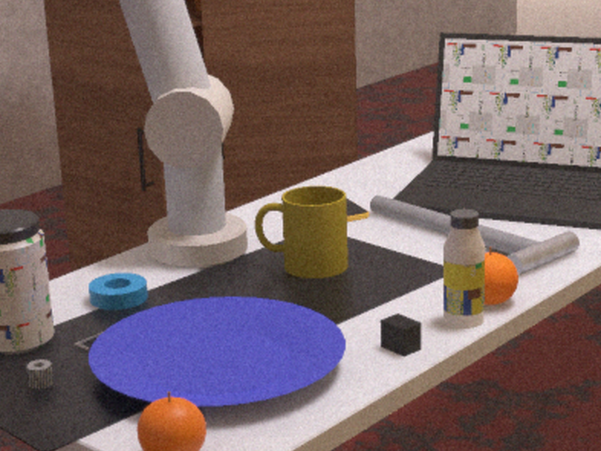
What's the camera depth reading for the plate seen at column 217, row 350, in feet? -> 4.5 ft
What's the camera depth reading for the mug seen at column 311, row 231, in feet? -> 5.1 ft
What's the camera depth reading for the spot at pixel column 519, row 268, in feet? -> 5.1 ft
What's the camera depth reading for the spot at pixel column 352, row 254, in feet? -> 5.4 ft
